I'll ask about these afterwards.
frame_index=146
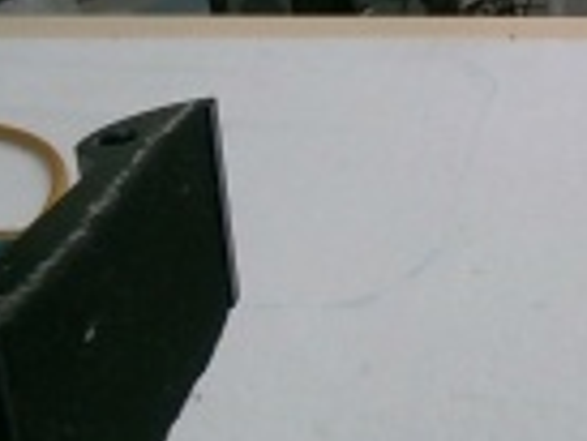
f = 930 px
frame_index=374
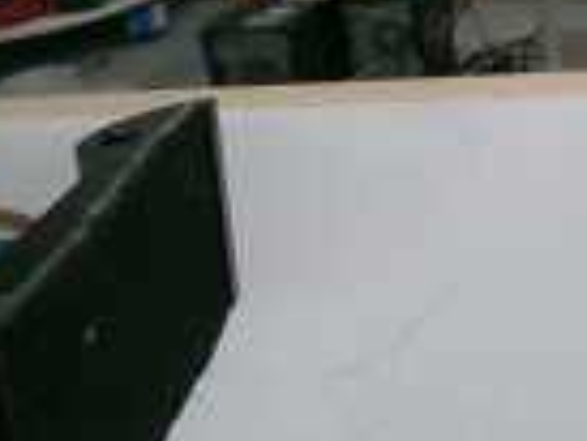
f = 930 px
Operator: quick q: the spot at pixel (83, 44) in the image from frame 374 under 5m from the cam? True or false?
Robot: true
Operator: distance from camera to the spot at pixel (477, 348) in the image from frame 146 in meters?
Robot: approximately 0.242m
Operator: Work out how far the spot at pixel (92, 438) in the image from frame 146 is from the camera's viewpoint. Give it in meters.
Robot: approximately 0.078m
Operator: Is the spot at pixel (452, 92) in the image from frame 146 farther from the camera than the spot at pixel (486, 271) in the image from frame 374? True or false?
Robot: true
